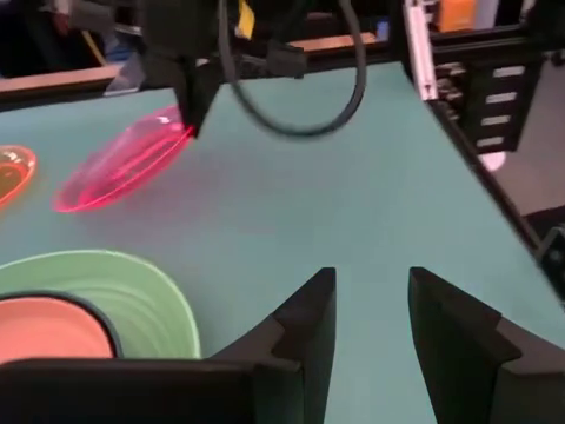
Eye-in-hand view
The axial distance from the jaws to the light green plate at (111, 278) is 16 centimeters.
Lining my fingers up with the light green plate at (111, 278) takes a sideways move of 18 centimeters left.
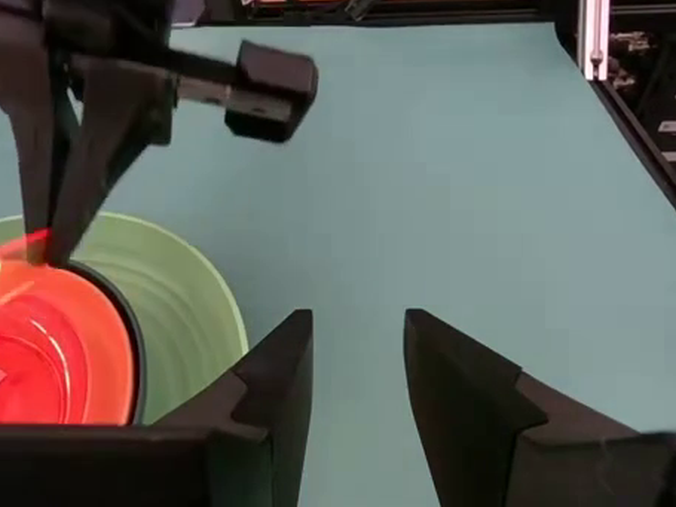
The axial distance from the jaws to the light green plate at (170, 283) is 14 centimeters.
Lining my fingers up with the light green plate at (170, 283) takes a sideways move of 9 centimeters left.
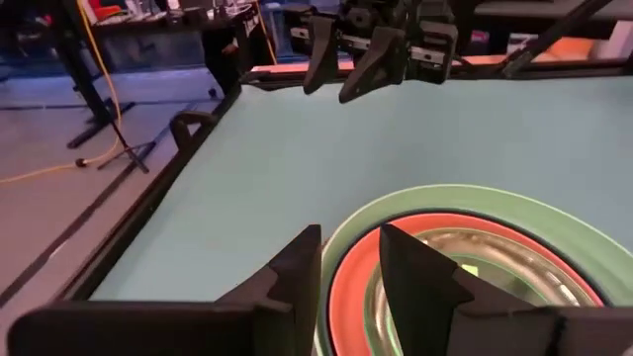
The axial distance from the jaws to the light green plate at (596, 253) is 13 centimeters.
Lining my fingers up with the light green plate at (596, 253) takes a sideways move of 22 centimeters right.
